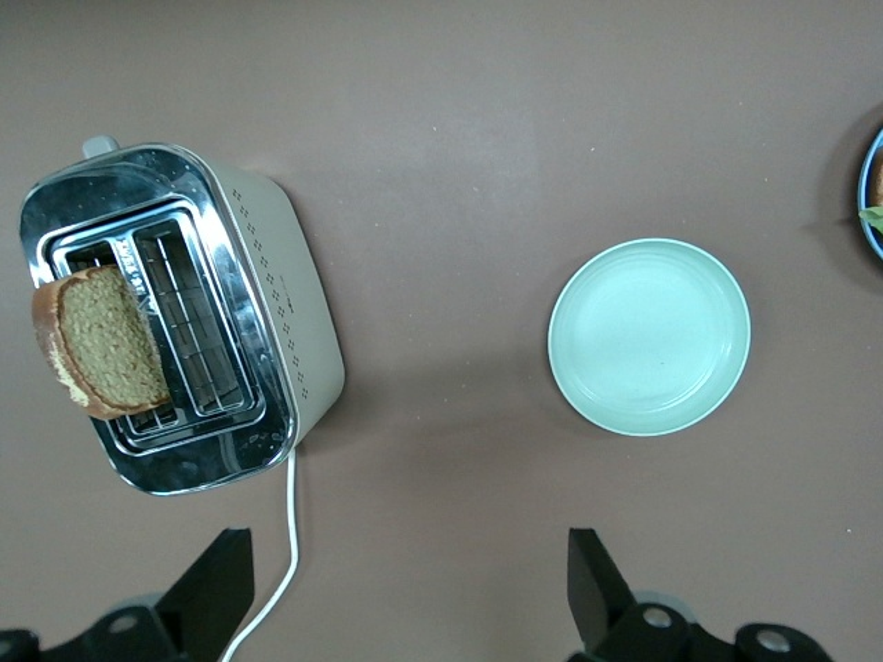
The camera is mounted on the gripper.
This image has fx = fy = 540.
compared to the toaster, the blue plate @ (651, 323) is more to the right in this shot.
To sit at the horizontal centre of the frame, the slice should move right.
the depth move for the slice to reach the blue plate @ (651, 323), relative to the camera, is farther
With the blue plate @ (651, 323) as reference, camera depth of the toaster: closer.
